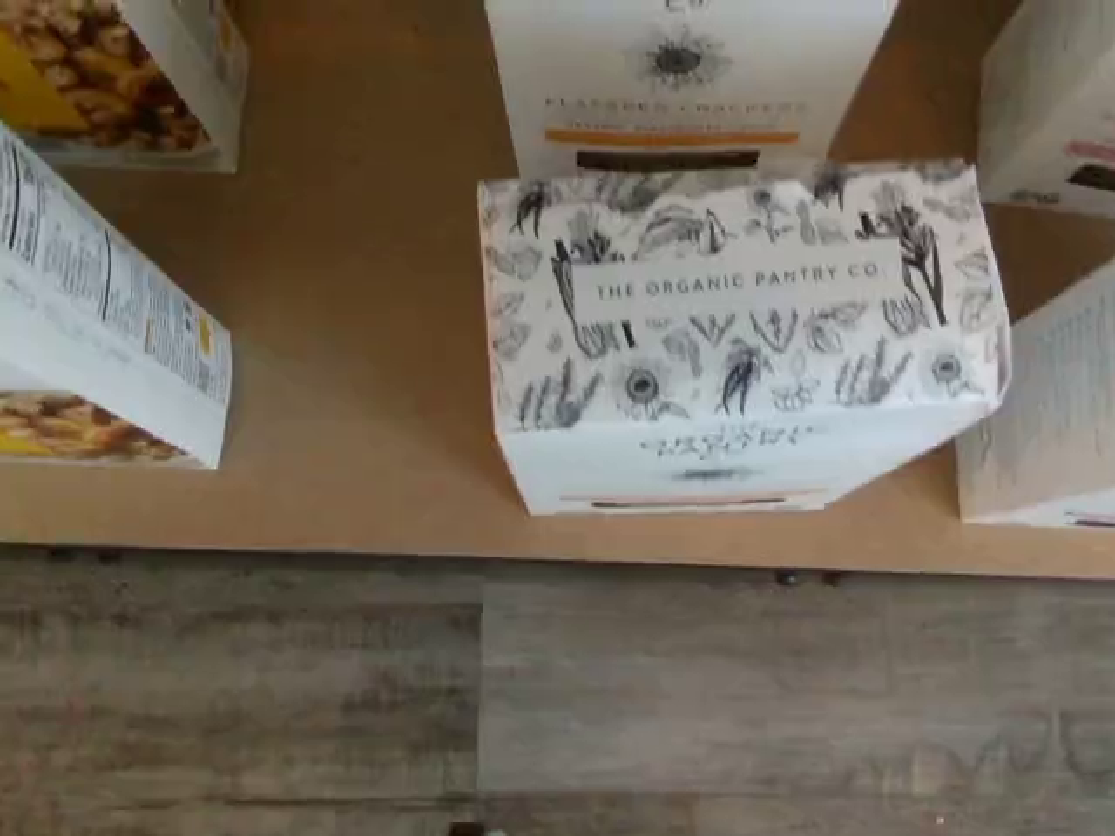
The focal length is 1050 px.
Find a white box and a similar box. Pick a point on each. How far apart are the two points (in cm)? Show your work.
White box: pixel (739, 331), depth ≈ 24.6 cm
Similar box: pixel (682, 70), depth ≈ 33.8 cm
Offset across the image ≈ 9.3 cm
Depth offset = 33.8 - 24.6 = 9.2 cm
Total distance = √(offset across the image² + depth offset²) = √(9.3² + 9.2²) = 13.1 cm
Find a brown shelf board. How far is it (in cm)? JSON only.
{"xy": [349, 453], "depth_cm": 42.9}
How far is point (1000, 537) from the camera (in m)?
0.421
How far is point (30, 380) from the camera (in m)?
0.288
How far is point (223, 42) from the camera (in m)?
0.426
